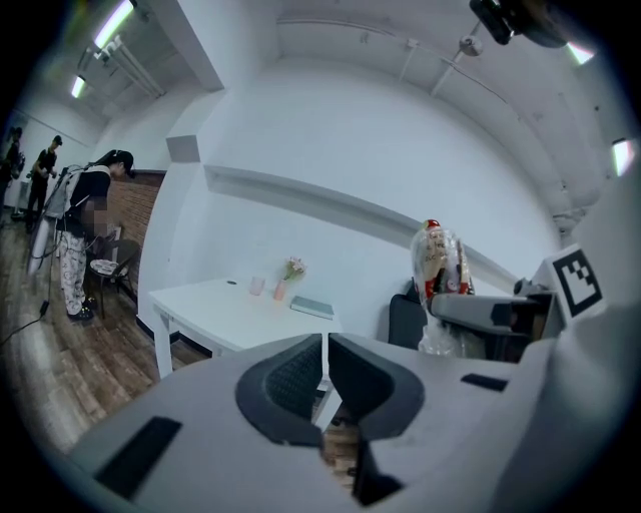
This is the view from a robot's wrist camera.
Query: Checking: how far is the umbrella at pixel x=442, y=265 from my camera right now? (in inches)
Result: 5.4 inches.
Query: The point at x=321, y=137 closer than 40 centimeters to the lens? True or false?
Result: False.
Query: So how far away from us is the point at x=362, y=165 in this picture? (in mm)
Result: 851 millimeters.
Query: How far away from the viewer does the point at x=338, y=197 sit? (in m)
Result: 0.933 meters.
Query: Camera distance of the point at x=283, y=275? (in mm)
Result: 986 millimeters.
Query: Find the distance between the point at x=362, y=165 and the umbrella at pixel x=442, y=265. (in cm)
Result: 92.8 centimeters.
